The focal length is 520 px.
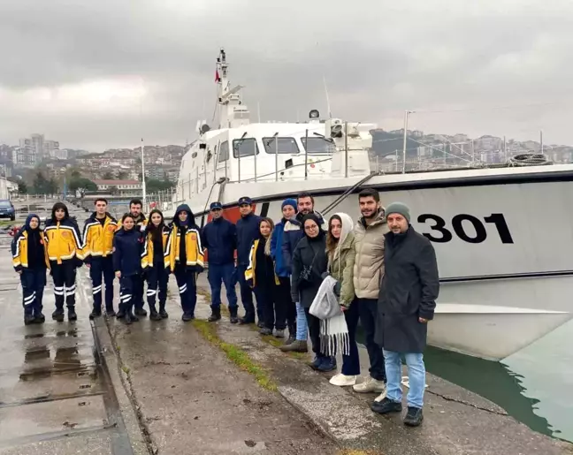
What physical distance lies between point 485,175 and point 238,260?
9.05 ft

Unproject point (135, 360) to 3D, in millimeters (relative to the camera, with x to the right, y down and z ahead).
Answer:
(-1299, 1143, 4512)

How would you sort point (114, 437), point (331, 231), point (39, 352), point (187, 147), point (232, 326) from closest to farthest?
point (114, 437), point (331, 231), point (39, 352), point (232, 326), point (187, 147)

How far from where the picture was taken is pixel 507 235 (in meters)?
5.61

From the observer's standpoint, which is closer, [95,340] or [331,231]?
[331,231]

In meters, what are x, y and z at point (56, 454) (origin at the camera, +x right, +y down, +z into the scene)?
(-1.24, 1.22, 2.82)

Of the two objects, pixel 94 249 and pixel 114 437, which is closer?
pixel 114 437

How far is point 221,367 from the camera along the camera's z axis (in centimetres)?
422

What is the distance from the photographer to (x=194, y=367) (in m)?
4.28

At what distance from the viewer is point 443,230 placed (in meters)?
5.84

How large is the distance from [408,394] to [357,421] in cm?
35

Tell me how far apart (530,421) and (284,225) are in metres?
2.83

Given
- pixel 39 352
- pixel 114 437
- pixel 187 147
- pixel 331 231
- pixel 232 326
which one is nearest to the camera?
pixel 114 437

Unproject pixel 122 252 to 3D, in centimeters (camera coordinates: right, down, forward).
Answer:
(-181, 27, 579)

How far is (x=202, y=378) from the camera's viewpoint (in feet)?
13.1

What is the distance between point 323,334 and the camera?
399 centimetres

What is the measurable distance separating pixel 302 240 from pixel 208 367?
1.29 m

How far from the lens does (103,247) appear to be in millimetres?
6012

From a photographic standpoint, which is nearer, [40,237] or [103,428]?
[103,428]

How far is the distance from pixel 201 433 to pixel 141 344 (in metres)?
2.20

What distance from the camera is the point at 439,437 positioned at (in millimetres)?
2994

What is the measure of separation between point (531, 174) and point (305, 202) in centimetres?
249

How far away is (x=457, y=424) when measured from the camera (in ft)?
10.5
